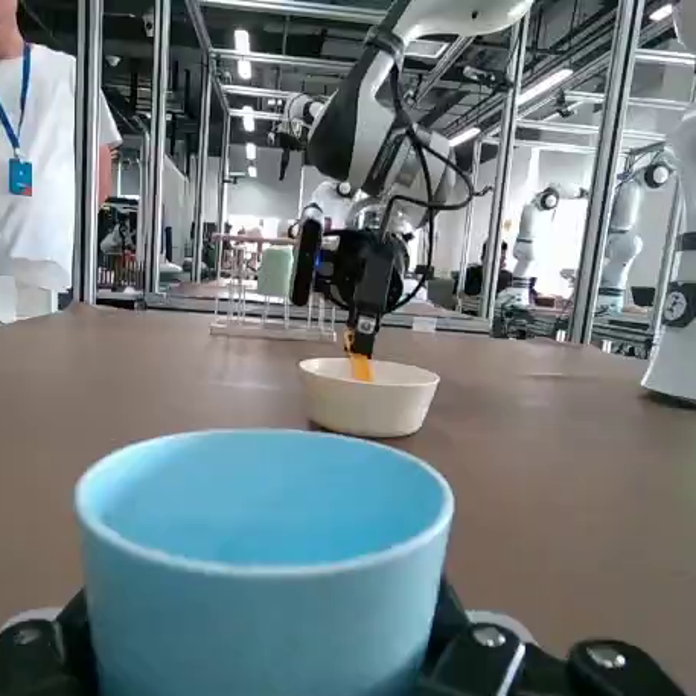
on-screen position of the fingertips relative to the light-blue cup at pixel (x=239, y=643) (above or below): Above.
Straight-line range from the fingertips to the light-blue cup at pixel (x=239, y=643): 70 millimetres.
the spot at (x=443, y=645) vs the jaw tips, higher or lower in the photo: Lower.
